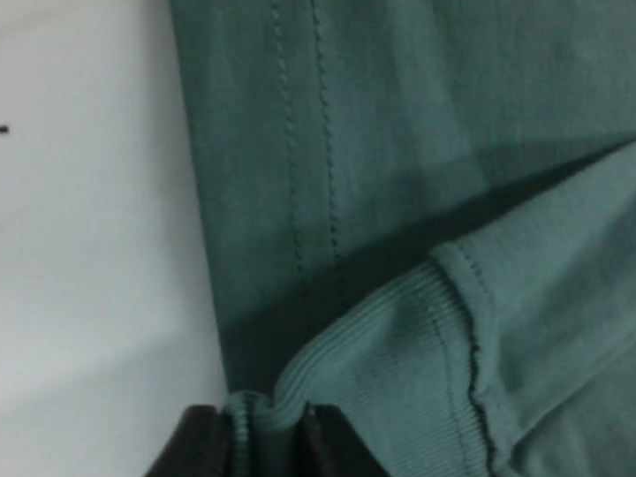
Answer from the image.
Operator: How much distance lies between the surface at 245,109 and the surface at 200,231, point to point? Give it in cm. Digits only.
Robot: 2.1
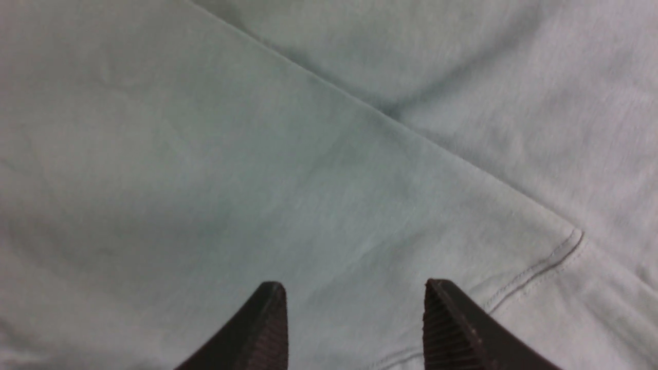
Operator: How much distance lies between the surface at 321,323 and the surface at 266,113, point to point? Give it in cm. Digits only.
Robot: 9.8
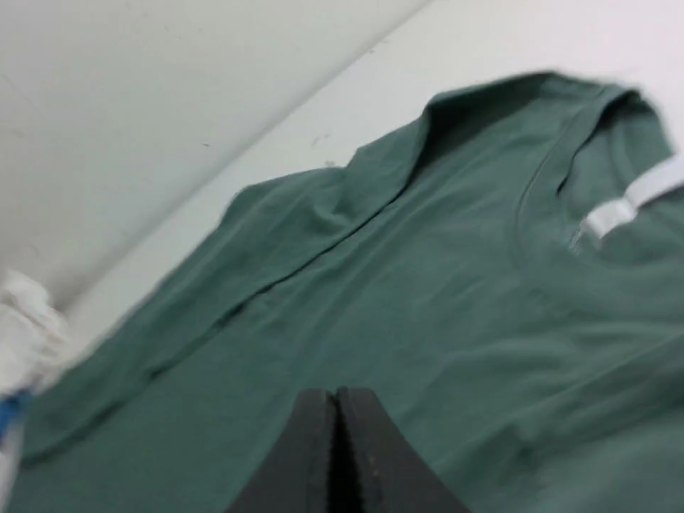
Operator: How much distance lies between the surface at 78,405 and the surface at 455,35, point to point? Give it in cm. Digits only.
Robot: 49.7
